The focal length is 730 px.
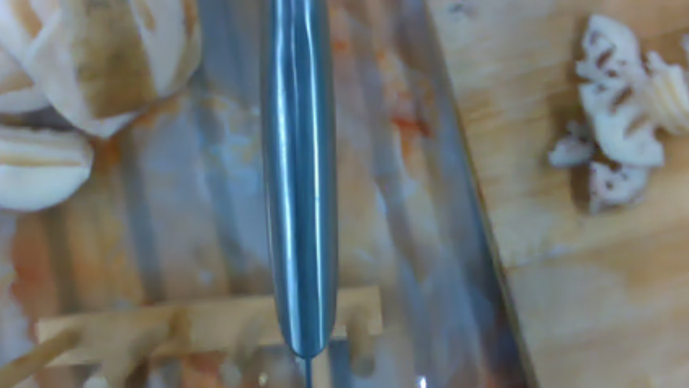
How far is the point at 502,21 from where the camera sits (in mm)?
331

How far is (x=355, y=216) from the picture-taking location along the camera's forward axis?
347 mm

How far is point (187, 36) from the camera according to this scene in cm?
32.5

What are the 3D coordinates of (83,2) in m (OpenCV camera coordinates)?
(-0.097, -0.071, 0.274)

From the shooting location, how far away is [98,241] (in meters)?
0.346

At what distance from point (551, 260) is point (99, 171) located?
21.3 cm

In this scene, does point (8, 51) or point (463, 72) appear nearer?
point (8, 51)

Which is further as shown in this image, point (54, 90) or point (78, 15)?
point (54, 90)

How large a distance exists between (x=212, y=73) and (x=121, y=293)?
0.113 metres

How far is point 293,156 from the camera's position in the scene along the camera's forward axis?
0.510 ft

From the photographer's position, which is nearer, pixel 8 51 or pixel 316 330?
pixel 316 330

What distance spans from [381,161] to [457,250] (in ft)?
0.182

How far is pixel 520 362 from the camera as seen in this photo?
346 millimetres

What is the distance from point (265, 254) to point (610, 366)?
163 millimetres

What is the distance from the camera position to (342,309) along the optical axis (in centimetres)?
33.0

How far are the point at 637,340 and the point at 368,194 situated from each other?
0.136 metres

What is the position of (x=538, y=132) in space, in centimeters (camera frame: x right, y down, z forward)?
(8.6, -2.7, 33.0)

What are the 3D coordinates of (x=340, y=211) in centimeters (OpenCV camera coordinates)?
(-0.2, 0.8, 34.6)

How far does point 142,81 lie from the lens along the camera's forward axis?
300 millimetres

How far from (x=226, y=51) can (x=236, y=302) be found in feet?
0.388

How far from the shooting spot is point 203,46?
347 mm

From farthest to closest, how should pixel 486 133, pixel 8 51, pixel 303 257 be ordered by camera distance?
pixel 486 133, pixel 8 51, pixel 303 257

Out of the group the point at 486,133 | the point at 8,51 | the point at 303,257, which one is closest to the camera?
the point at 303,257
